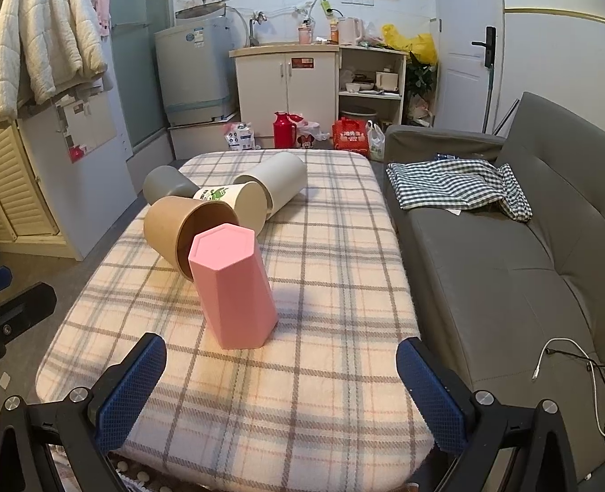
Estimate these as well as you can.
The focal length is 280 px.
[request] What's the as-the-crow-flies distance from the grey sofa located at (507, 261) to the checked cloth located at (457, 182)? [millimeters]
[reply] 349 millimeters
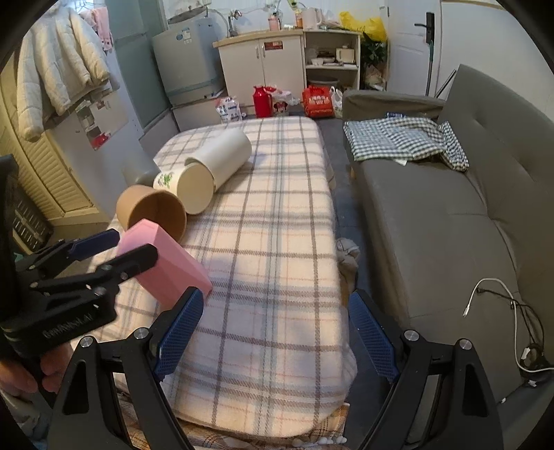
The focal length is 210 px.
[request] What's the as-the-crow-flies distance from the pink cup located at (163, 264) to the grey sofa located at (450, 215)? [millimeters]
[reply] 705 millimeters
